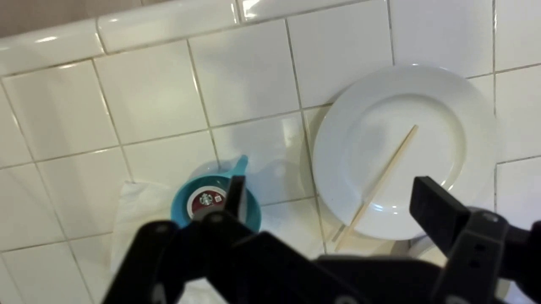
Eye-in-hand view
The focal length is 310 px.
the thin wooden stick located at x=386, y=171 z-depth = 37 cm
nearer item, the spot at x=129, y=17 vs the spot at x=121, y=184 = The spot at x=129, y=17
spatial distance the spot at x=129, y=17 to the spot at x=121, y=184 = 20 cm
